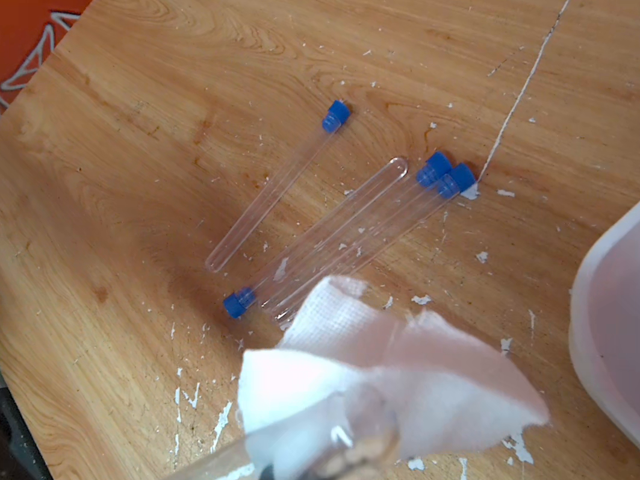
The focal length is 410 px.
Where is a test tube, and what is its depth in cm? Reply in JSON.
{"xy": [309, 149], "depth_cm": 33.2}
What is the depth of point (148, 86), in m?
0.441
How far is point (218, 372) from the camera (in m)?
0.295
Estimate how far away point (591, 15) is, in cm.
28.0
